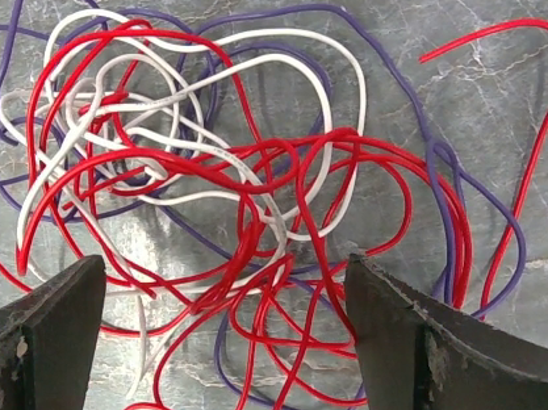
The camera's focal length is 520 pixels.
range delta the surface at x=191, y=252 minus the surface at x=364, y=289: 5.1 cm
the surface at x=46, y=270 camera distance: 19.1 cm
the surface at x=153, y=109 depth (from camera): 16.5 cm
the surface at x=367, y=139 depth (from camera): 16.3 cm
